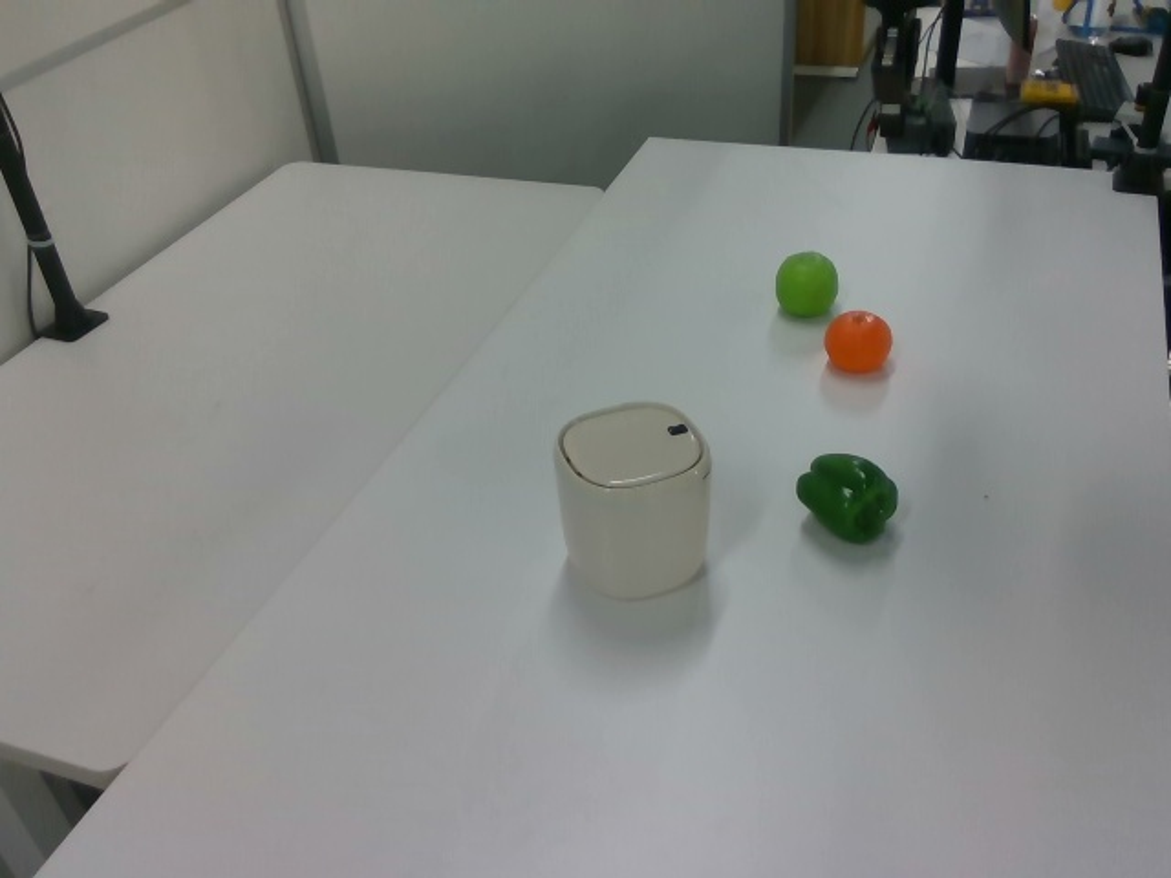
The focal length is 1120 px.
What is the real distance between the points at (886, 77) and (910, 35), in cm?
4.6
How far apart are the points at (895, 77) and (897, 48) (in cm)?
2.7
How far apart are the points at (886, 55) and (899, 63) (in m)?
0.015
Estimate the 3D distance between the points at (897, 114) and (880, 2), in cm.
11.3
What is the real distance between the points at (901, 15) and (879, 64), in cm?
4.5
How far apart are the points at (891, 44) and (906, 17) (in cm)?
2.7
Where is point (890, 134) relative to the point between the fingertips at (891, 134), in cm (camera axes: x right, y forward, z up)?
-0.4, -0.6, -0.2
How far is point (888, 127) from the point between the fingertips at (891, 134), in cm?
1.7
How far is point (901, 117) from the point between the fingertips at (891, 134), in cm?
2.3
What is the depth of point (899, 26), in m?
0.990
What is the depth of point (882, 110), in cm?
107.2
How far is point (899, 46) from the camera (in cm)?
99.9
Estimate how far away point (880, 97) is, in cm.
104.1
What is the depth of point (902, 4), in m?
0.980
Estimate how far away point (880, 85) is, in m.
1.018
